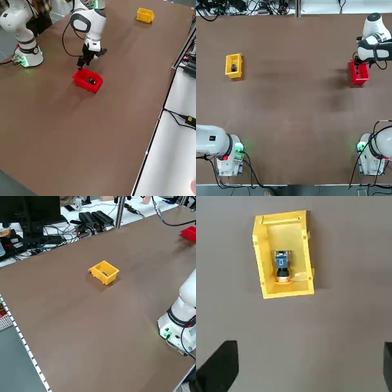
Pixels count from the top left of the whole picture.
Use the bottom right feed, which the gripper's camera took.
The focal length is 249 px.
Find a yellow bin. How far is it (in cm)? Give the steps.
Pixel: (265, 284)
Opposite edges: (278, 213), (288, 296)
Span in pixels = √((288 - 278)² + (296 - 213)²) = 84 px
Actual span ≈ 18.6 cm
Distance from the camera = focal length × actual span / span in pixels = 249 × 18.6 / 84 = 55.1 cm
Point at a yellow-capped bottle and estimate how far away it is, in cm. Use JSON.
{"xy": [281, 266], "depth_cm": 56.1}
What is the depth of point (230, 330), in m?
0.647
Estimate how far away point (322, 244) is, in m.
0.592
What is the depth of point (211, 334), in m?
0.650
